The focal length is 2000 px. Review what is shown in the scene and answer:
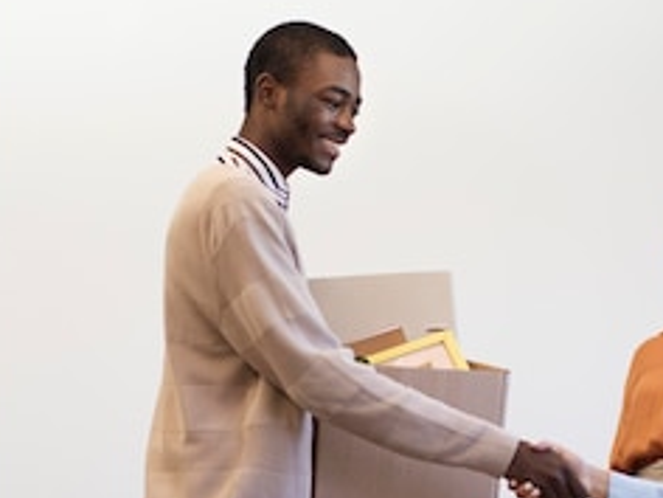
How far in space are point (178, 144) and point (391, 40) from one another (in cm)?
74

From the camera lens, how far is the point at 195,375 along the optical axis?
2957 mm

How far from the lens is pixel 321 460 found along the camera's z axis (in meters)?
3.12

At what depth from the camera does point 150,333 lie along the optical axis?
6170 millimetres

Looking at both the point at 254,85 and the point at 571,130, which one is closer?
the point at 254,85

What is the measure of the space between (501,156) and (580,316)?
1.77 ft

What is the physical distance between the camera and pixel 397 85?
6050 millimetres

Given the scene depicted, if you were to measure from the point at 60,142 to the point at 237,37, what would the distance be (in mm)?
651

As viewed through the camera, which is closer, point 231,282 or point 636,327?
point 231,282

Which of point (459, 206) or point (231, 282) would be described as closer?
point (231, 282)

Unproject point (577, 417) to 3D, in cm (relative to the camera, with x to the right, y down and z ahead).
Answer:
(71, 49, 578)

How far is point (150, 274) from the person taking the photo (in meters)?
6.16

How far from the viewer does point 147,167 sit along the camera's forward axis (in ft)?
20.5

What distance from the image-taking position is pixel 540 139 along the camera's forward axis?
5.93 meters

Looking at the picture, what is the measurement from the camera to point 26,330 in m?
6.26

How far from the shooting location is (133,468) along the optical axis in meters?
6.13

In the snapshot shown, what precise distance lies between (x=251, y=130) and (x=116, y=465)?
10.3ft

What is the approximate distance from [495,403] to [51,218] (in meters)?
3.35

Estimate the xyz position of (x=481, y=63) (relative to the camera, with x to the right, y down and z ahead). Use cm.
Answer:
(45, -55, 600)

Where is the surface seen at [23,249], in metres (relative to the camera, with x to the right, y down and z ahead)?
(-0.97, 0.00, 6.30)

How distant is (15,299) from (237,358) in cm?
343
